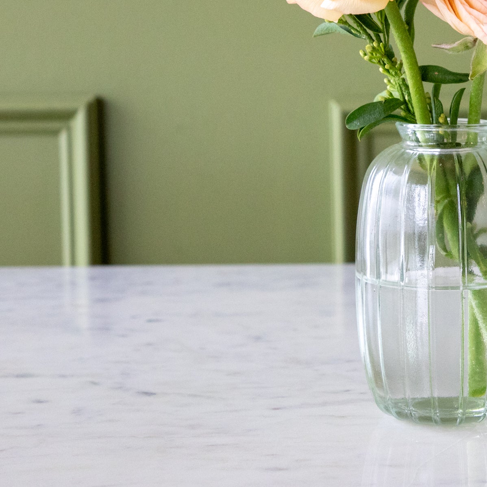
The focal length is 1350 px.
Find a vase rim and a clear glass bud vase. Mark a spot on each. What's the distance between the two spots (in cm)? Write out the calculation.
Vase rim: pixel (444, 133), depth ≈ 56.9 cm
Clear glass bud vase: pixel (445, 276), depth ≈ 56.8 cm
Difference in the image plane ≈ 6.0 cm
Depth difference = 56.9 − 56.8 = 0.1 cm
Total distance = √(difference in the image plane² + depth difference²) = √(6.0² + 0.1²) = 6.0 cm
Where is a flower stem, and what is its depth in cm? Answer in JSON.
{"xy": [408, 61], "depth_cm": 55.9}
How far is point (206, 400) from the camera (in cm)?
62.8
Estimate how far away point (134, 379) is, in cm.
65.7
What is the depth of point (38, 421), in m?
0.604
